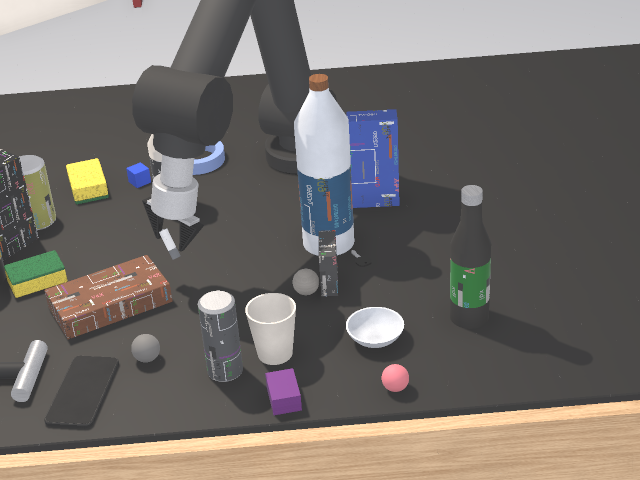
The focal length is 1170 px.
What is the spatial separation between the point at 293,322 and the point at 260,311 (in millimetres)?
63

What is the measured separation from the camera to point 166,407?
66.21 inches

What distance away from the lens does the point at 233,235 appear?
203.7 cm

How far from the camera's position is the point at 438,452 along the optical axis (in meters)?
1.289

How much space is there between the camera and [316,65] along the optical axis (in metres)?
4.114

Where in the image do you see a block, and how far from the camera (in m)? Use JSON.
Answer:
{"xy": [283, 391], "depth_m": 1.653}

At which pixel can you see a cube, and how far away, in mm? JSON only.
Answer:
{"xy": [138, 175], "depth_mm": 2174}

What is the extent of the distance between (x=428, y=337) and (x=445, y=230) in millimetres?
291

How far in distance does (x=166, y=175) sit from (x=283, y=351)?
1.072 ft

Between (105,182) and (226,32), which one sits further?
(105,182)

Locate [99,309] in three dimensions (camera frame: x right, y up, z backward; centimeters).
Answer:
(-34.4, -10.8, -182.4)

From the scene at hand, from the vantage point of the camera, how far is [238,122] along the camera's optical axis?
237.4cm

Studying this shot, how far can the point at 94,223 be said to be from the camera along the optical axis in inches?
82.42

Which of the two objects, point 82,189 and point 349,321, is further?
point 82,189

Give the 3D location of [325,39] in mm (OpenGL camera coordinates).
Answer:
(20, 735, -4287)

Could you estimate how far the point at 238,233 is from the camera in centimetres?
204.1

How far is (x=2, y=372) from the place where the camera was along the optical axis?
5.699 ft

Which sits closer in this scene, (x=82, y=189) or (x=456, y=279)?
(x=456, y=279)

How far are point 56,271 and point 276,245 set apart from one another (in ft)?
1.214
